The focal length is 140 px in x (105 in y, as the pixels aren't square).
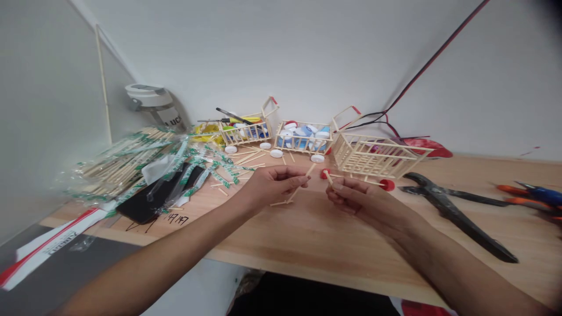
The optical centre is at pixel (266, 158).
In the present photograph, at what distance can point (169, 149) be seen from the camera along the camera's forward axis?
35.7 cm

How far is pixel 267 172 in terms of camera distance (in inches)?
8.88

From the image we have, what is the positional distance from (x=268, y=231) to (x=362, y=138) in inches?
13.30

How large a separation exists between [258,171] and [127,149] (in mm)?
308

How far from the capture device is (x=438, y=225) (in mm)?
250

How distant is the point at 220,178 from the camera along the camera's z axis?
1.040 feet

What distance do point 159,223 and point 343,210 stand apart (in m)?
0.321

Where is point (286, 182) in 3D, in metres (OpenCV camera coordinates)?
(0.031, 0.050, 0.217)

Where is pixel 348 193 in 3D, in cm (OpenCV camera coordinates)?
(11.9, 6.9, 20.2)

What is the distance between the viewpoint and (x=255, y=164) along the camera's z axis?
357 mm

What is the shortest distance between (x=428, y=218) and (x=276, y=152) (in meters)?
0.338

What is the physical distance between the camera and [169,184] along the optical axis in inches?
11.89

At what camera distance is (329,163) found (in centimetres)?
36.8

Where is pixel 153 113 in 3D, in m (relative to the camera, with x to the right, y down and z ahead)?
(-0.312, -0.163, 0.383)

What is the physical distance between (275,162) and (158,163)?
26.7 cm

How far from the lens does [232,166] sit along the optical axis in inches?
13.33

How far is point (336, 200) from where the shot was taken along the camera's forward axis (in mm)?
223
